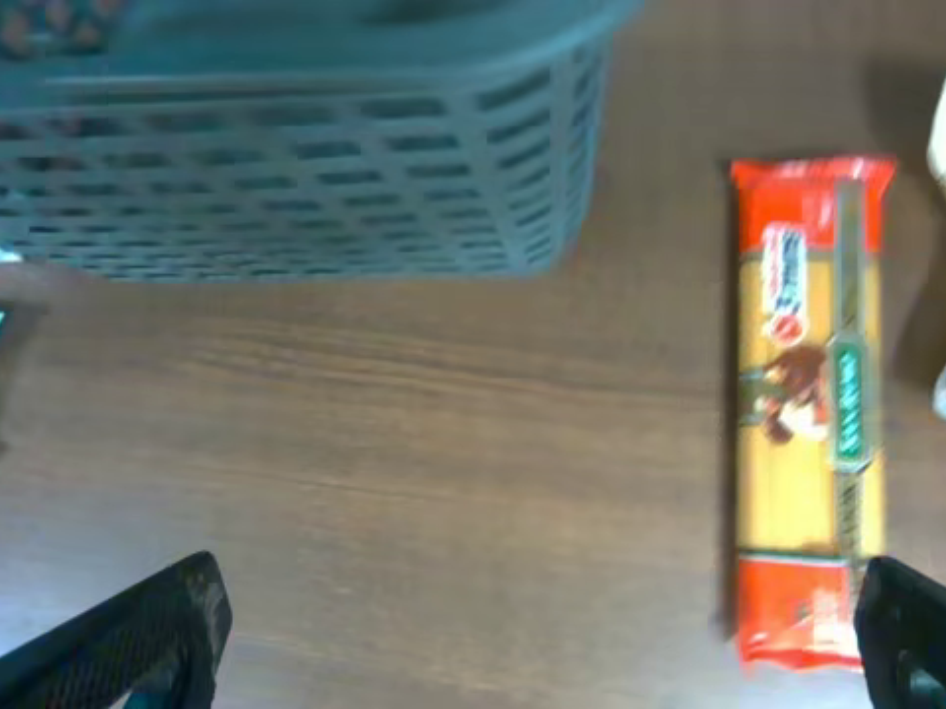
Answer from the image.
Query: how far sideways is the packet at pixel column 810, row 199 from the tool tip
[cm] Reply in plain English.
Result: 16.5 cm to the right or so.
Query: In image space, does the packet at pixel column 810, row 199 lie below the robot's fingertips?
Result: No.
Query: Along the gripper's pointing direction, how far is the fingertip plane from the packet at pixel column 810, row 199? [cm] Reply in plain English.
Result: Roughly 33.4 cm.
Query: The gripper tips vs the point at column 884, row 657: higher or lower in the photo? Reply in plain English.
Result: In the photo, the gripper tips appear higher than the point at column 884, row 657.
